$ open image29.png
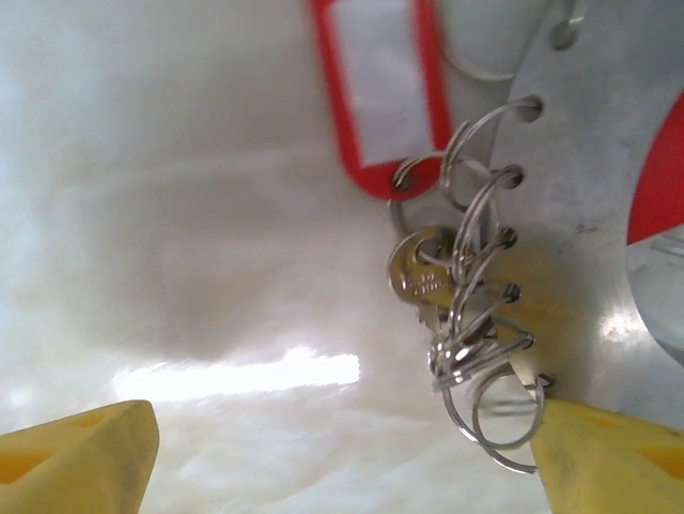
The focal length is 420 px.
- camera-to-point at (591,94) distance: 0.08 metres
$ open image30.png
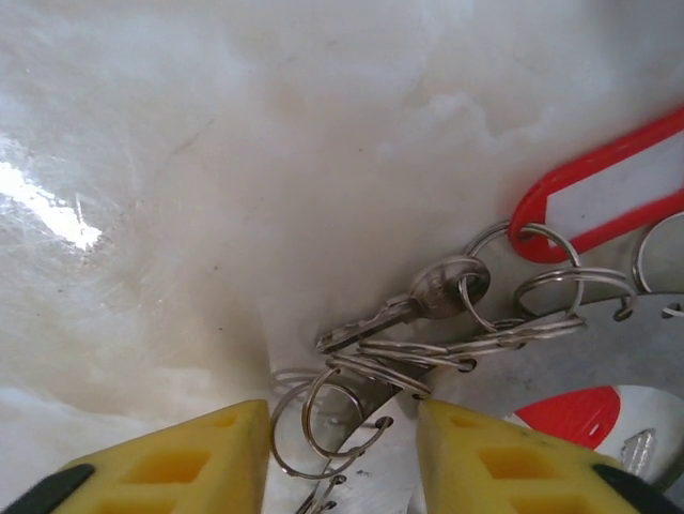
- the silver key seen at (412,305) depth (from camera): 0.09 metres
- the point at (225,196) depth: 0.07 metres
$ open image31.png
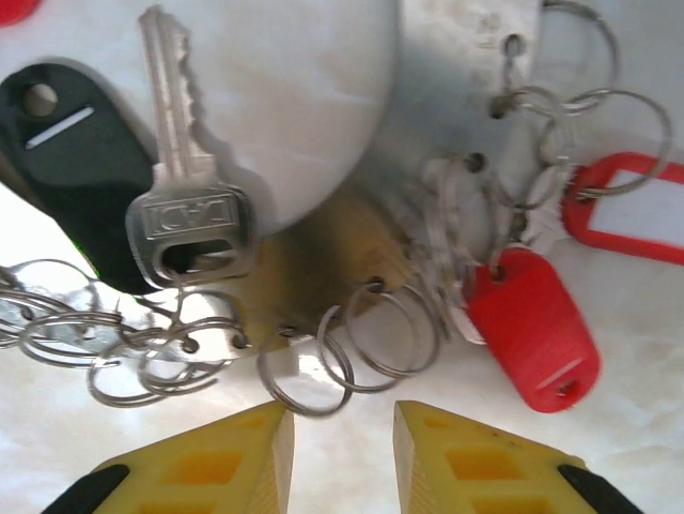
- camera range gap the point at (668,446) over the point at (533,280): 0.03 metres
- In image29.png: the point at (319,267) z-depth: 0.09 metres
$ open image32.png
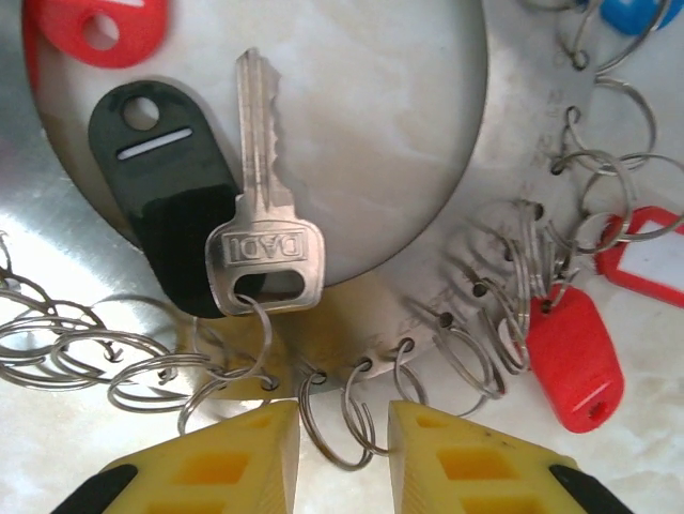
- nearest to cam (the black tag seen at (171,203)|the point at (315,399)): the black tag seen at (171,203)
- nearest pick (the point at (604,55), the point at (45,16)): the point at (45,16)
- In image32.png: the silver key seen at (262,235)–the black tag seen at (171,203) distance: 0.02 metres
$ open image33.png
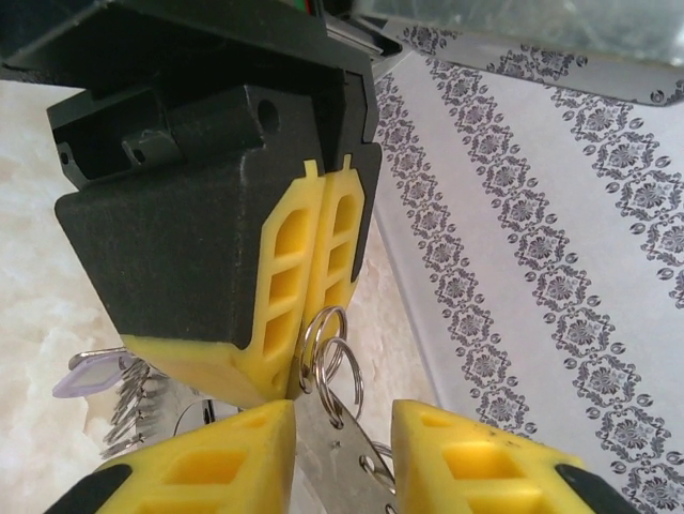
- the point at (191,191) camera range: 0.07 metres
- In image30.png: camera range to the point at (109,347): 0.09 metres
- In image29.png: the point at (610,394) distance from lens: 0.10 metres
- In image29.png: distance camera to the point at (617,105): 0.08 metres
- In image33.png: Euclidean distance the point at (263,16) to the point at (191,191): 0.03 metres
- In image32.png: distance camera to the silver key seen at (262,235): 0.09 metres
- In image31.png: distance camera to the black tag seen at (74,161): 0.08 metres
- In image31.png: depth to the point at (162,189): 0.09 metres
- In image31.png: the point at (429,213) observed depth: 0.09 metres
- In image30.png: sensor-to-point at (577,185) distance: 0.08 metres
